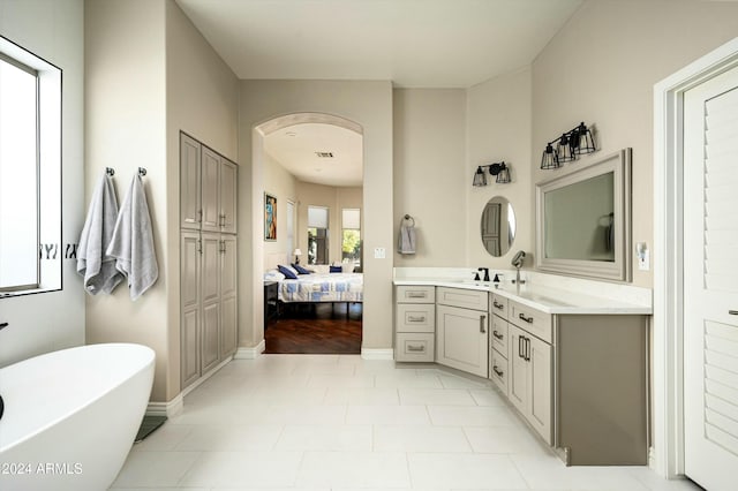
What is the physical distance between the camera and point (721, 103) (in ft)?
5.69

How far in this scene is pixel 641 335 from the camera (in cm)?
210

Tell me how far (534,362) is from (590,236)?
36.9 inches

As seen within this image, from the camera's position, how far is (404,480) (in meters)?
1.96

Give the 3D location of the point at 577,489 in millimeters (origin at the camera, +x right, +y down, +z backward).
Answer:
(1040, 1219, -1906)

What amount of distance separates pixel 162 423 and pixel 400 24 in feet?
11.3

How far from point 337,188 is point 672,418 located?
9269 mm

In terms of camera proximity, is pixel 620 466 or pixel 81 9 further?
pixel 81 9

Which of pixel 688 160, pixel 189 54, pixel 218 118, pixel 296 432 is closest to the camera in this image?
pixel 688 160

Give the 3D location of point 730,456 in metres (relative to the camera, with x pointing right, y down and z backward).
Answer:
(1.62, 0.95, -1.71)

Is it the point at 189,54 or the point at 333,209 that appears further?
the point at 333,209

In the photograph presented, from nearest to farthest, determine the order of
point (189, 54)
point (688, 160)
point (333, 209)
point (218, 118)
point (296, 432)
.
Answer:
point (688, 160) < point (296, 432) < point (189, 54) < point (218, 118) < point (333, 209)

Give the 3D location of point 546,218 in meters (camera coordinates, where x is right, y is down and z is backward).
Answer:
(1.51, -0.23, -3.25)

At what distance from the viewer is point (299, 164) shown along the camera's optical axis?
8125 millimetres

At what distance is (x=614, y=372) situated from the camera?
2102mm

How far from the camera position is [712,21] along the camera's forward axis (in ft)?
5.55

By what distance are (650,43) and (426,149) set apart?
7.75 ft

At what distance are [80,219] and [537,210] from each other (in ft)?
11.7

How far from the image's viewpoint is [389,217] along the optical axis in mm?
4086

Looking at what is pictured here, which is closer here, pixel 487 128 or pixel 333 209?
pixel 487 128

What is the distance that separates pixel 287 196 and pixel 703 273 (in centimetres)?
780

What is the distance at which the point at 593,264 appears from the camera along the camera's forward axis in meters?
2.51

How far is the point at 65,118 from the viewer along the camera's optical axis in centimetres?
251
